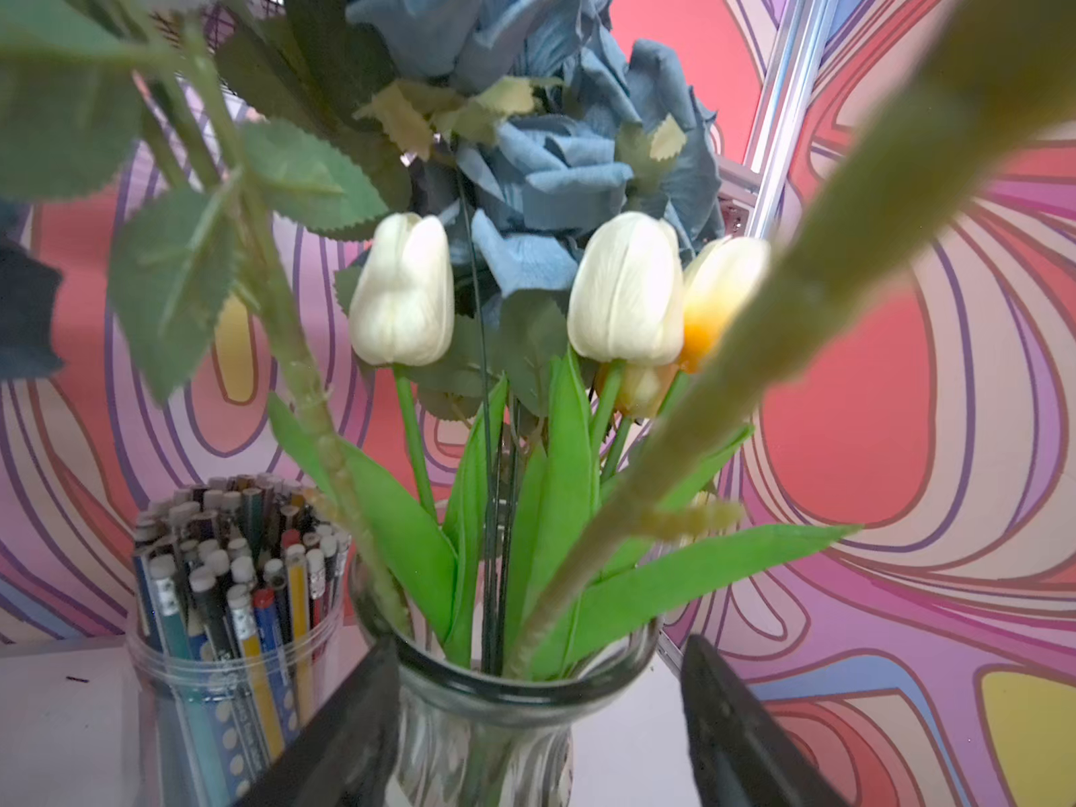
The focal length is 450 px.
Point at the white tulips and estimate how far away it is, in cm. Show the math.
Pixel: (403, 290)
Edges: (354, 289), (453, 289)
Size in pixels = 453 - 354 = 99 px
Physical size ≈ 3.0 cm
Depth = focal length * physical size / size in pixels = 450 * 3.0 / 99 = 13.6 cm
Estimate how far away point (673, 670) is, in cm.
44.7
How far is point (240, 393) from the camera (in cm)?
36.5
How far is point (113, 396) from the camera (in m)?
0.336
